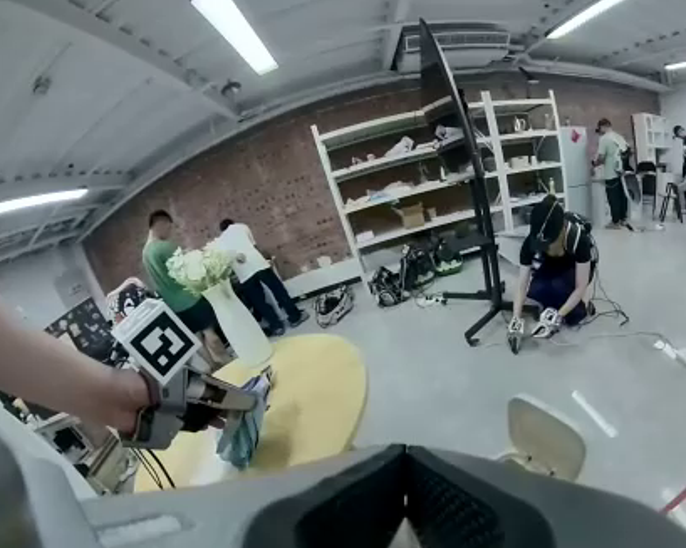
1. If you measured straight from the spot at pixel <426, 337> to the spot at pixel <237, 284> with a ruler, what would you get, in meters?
Straight line: 2.041 m.
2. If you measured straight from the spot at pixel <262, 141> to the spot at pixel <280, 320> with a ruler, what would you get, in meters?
Straight line: 2.356 m.
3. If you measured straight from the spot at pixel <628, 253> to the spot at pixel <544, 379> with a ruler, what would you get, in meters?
Straight line: 2.239 m.
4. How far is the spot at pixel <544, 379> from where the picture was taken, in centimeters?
The depth is 93.6 cm.
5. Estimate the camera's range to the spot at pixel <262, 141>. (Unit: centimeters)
Somewhere near 336.3 cm.
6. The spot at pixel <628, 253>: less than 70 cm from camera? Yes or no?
no
